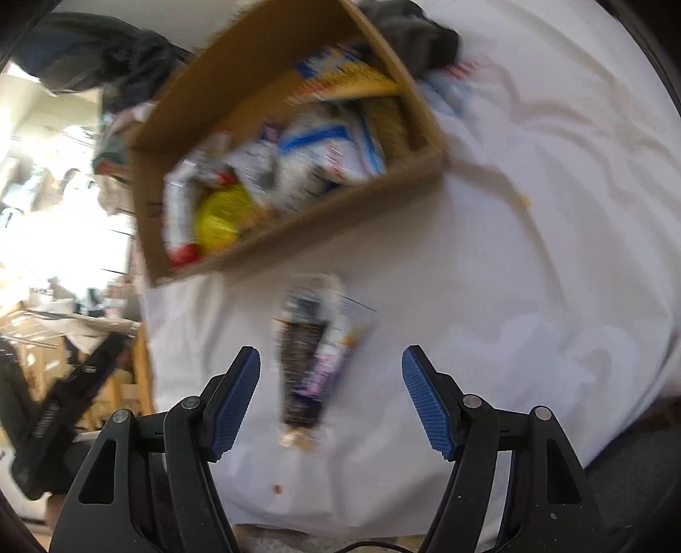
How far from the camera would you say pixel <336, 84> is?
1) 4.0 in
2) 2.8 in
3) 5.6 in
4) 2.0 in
3) 5.6 in
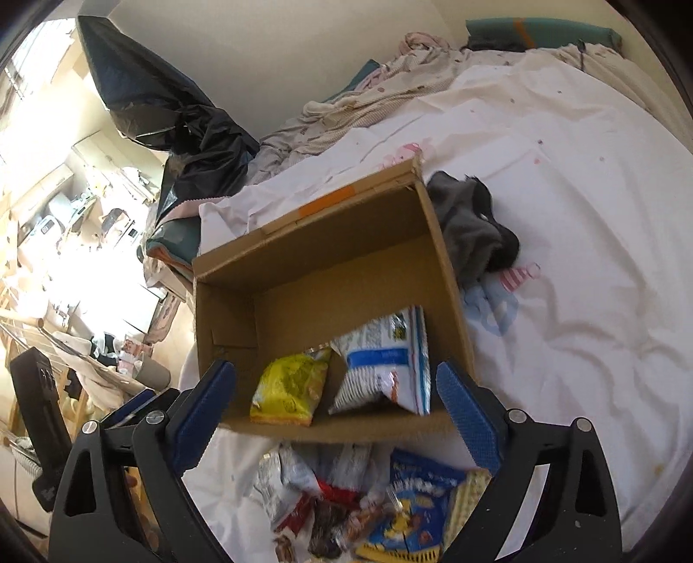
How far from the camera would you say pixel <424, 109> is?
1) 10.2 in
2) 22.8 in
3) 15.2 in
2) 22.8 in
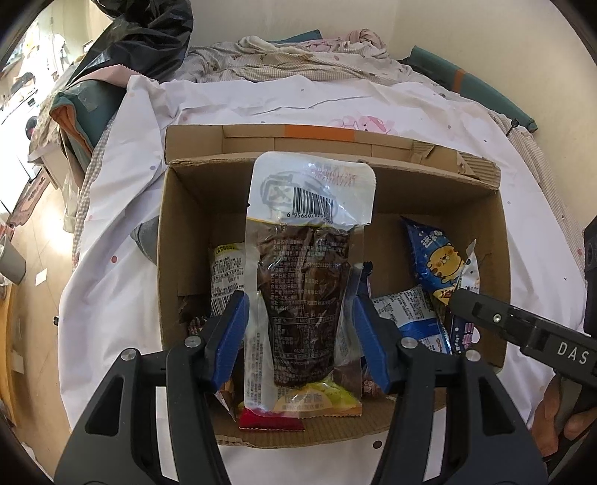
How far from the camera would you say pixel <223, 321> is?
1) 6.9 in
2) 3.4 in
2) 3.4 in
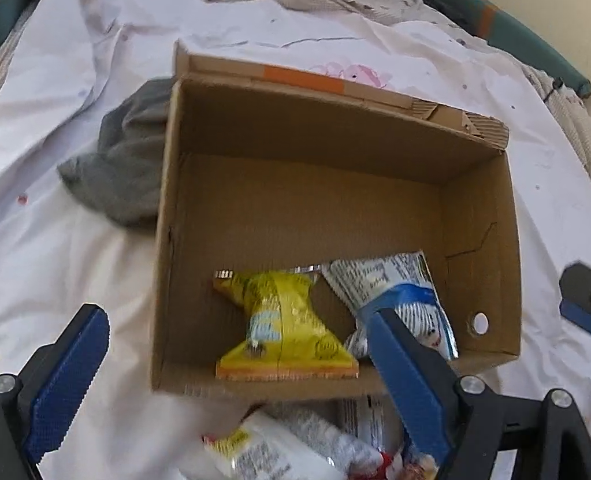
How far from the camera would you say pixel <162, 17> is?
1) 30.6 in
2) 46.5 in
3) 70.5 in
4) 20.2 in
4) 20.2 in
